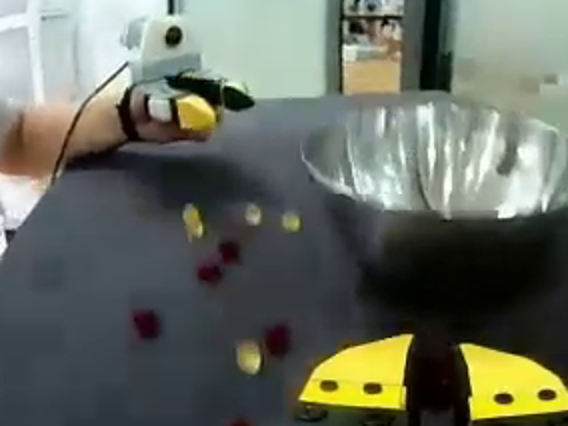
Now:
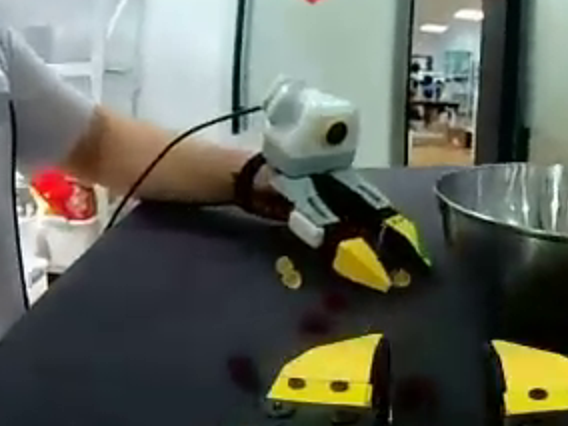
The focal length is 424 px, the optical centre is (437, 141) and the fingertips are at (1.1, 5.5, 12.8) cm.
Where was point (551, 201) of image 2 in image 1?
[428, 148]
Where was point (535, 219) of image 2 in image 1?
[412, 167]
